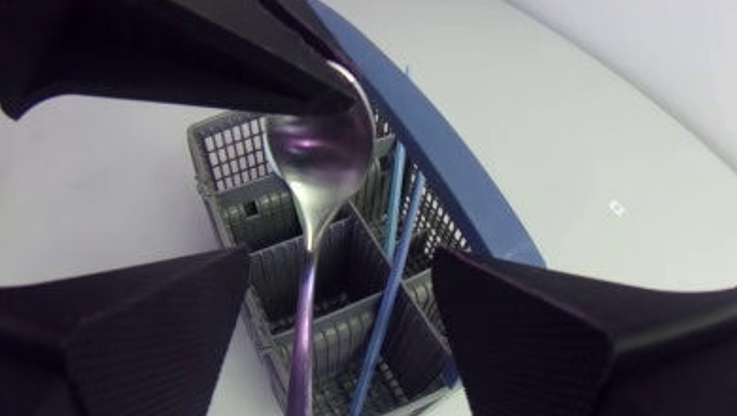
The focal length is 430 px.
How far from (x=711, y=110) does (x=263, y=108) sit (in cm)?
67.6

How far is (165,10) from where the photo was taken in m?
0.063

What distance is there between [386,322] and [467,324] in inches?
5.22

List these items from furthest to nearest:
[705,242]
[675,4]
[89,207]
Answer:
[675,4] > [705,242] > [89,207]

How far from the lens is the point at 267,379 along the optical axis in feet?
0.957

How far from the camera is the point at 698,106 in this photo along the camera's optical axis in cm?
50.1

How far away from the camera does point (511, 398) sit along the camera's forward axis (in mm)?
76

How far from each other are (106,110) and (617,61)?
75.6 cm

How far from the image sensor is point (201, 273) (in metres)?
0.082

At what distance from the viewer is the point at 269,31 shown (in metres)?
0.077

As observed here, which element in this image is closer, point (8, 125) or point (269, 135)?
point (269, 135)

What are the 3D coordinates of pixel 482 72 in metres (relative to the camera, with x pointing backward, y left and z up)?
(-0.548, -0.157, 0.179)

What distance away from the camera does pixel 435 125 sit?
146 millimetres

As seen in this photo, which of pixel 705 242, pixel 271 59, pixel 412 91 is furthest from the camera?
pixel 705 242

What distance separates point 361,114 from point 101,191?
0.379 metres

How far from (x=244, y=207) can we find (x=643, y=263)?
38.0cm

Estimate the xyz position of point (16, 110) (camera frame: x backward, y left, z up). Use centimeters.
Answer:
(-7.5, 8.3, 2.0)

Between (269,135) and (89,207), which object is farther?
(89,207)

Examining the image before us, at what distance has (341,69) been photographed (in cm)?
9.3

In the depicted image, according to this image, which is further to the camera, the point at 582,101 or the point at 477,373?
the point at 582,101

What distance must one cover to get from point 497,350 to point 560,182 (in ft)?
1.308

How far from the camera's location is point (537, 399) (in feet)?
0.219

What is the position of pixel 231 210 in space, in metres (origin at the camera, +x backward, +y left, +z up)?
(-0.269, 0.088, -0.003)
